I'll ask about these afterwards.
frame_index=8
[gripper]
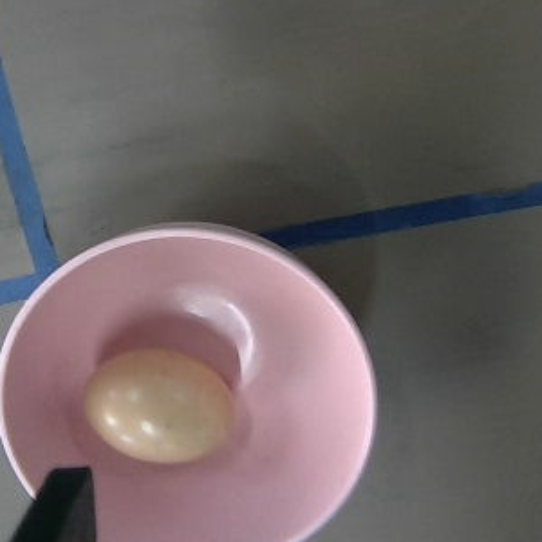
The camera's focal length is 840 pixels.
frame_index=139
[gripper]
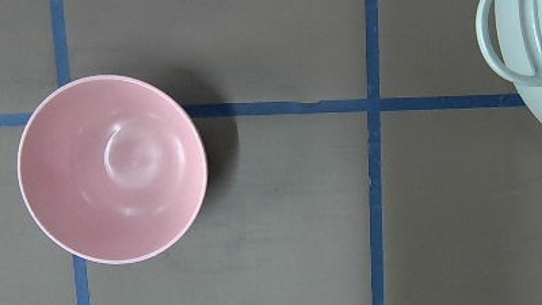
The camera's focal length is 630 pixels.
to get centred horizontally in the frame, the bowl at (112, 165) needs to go right.
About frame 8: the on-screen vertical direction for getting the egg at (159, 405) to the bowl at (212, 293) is up
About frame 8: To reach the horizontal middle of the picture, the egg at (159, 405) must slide right.
